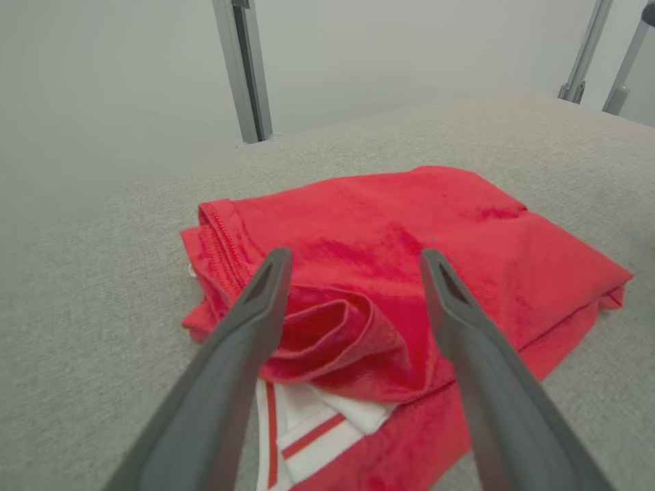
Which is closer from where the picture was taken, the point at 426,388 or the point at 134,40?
the point at 426,388

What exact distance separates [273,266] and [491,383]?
60 millimetres

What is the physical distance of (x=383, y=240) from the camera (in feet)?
0.591

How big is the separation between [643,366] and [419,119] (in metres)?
0.346

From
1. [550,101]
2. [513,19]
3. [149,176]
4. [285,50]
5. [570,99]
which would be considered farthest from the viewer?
[570,99]

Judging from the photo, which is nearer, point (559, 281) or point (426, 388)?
point (426, 388)

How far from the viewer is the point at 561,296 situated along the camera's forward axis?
6.25 inches

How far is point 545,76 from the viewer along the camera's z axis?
0.913 metres

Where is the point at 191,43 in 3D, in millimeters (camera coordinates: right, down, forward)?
(-217, -325, 549)

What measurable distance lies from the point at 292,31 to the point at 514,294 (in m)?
0.624

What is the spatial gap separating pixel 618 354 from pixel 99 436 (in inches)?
10.23

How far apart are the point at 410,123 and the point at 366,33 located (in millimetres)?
367

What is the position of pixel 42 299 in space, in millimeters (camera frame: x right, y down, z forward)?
(-172, 33, 218)

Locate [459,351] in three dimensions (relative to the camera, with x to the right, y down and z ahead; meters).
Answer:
(0.030, 0.024, 0.074)

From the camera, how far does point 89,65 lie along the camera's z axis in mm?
515

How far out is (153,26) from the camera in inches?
20.32

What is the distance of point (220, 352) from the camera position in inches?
2.76

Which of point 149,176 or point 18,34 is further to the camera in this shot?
point 18,34

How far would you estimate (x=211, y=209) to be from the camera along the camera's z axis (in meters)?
0.204

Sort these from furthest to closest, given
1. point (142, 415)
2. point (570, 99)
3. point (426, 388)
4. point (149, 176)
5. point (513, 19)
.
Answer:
point (570, 99), point (513, 19), point (149, 176), point (142, 415), point (426, 388)

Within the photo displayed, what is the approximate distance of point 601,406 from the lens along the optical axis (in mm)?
148

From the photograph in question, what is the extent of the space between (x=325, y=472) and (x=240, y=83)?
0.639 meters

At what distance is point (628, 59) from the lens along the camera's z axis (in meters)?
0.780
